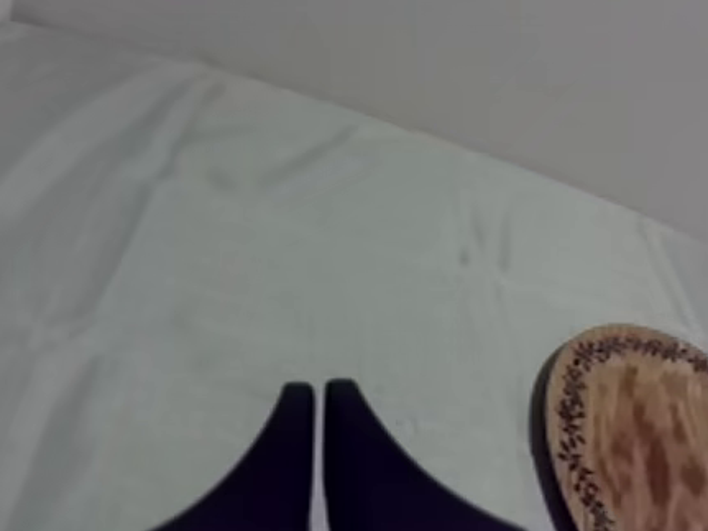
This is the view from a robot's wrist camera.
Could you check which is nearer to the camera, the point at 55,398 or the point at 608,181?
The point at 55,398

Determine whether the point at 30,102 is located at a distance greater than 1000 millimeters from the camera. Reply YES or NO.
NO

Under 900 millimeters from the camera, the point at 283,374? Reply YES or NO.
YES

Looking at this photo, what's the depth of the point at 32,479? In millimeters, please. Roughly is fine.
~263 millimeters

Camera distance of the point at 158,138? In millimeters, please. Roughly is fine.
~509 millimeters

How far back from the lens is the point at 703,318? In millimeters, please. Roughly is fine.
~552 millimeters

